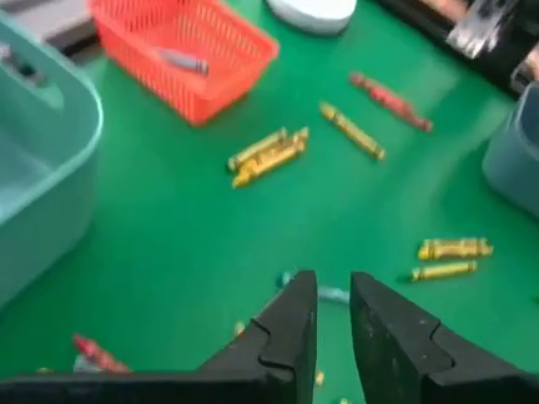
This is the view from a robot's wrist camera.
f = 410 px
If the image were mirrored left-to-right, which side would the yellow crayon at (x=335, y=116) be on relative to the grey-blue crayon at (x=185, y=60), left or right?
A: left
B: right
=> A
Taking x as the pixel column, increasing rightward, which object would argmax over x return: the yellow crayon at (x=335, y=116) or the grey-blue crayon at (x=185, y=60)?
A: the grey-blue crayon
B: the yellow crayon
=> B
